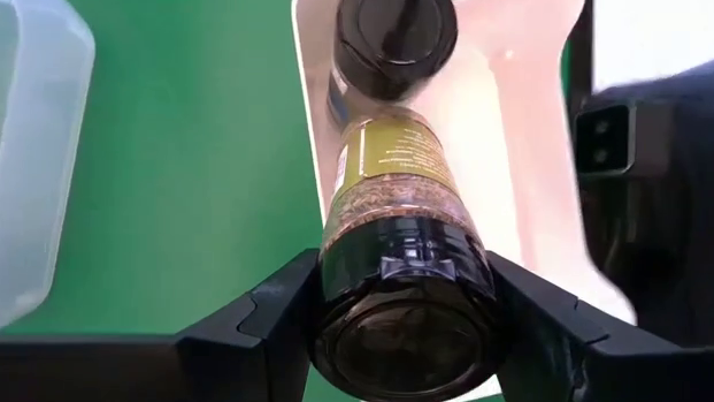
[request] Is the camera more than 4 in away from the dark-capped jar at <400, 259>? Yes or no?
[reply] No.
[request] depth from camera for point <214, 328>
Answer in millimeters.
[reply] Its depth is about 64 mm.
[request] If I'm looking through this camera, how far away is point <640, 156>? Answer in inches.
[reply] Around 8.2 in.
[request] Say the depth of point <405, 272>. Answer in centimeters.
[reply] Close to 7.1 cm.
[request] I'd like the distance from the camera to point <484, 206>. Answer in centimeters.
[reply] About 24.5 cm from the camera.
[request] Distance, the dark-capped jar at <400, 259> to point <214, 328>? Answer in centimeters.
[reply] Close to 3.6 cm.
